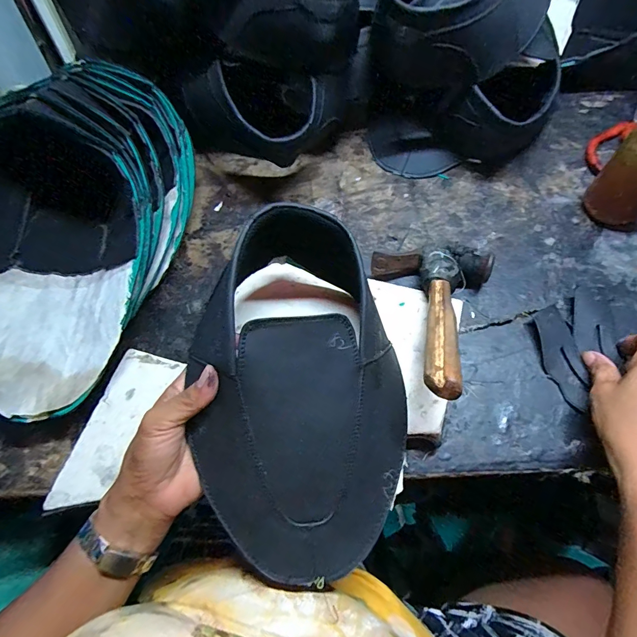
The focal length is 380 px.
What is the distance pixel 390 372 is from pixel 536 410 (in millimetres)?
141

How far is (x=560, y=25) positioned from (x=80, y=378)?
2.542 ft

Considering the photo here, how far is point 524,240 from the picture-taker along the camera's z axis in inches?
16.48

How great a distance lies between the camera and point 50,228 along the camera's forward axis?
374 mm

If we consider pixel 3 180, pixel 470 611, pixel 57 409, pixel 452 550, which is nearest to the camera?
pixel 57 409

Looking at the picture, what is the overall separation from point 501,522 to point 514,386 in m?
0.47

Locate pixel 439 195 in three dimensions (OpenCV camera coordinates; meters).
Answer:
(0.145, -0.147, 0.454)

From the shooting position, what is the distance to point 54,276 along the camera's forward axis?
366 millimetres

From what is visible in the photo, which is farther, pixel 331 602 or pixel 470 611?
pixel 470 611

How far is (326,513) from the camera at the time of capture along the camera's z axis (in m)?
0.28

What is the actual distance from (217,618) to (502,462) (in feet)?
0.81

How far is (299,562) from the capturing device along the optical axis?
280 mm

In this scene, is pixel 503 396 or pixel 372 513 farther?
pixel 503 396

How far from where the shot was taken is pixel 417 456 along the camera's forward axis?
0.33 meters

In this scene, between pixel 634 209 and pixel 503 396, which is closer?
pixel 503 396

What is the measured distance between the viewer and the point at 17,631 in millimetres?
264

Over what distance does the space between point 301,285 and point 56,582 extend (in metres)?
0.30

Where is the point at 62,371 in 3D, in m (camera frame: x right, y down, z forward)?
(-0.225, 0.047, 0.335)

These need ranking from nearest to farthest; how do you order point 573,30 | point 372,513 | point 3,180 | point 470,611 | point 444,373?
point 444,373 → point 372,513 → point 3,180 → point 470,611 → point 573,30

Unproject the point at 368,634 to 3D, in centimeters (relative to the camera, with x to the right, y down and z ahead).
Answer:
(3.5, 22.2, 26.8)

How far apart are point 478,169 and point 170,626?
1.693 ft

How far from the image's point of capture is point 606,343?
0.35 meters

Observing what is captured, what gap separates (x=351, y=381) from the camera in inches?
11.19
